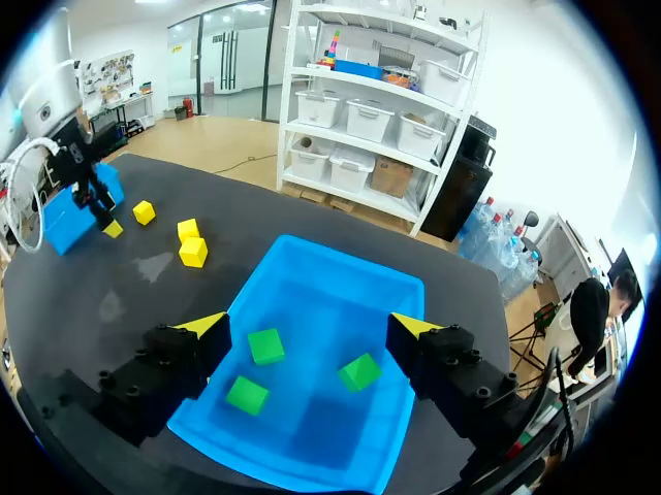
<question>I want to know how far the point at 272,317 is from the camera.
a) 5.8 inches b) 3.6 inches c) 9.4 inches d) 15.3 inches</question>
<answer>c)</answer>
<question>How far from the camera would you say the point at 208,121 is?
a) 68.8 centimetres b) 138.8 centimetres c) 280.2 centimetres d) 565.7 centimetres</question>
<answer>c)</answer>
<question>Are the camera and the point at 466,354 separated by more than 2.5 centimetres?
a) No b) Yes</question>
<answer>b)</answer>
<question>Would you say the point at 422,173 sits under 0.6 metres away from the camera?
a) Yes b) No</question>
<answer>b)</answer>
